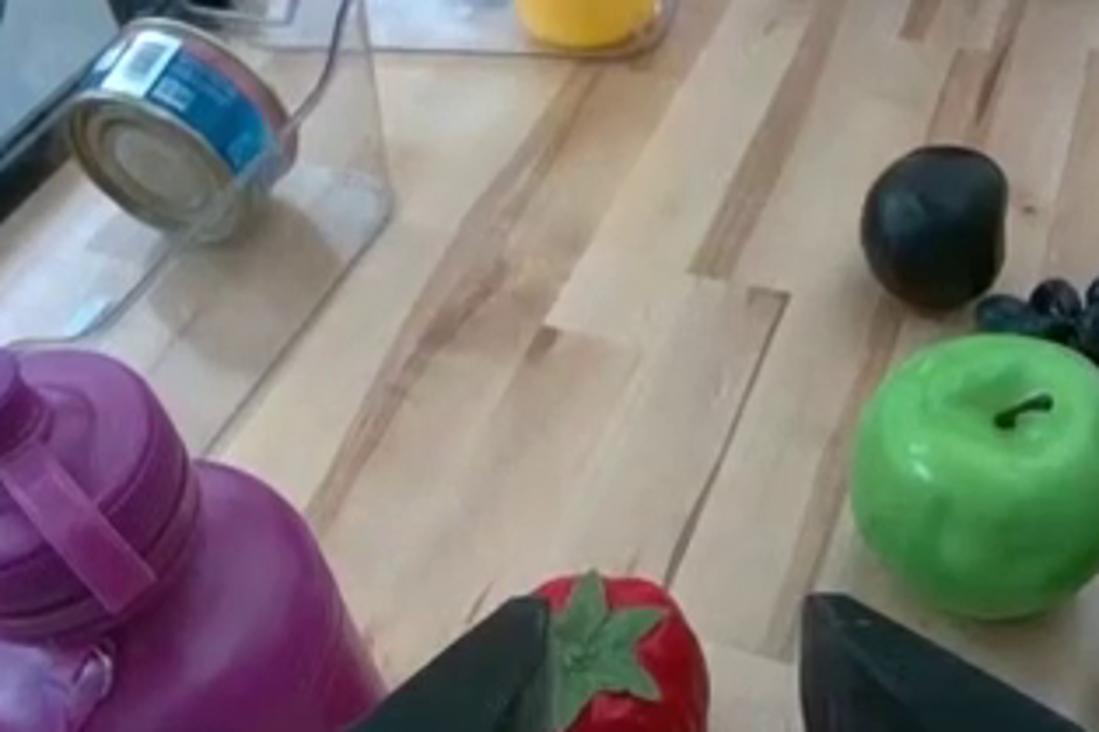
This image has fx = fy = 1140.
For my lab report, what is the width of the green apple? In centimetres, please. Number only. 7.8
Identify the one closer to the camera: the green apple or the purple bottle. purple bottle
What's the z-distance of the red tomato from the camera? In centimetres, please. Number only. 28.0
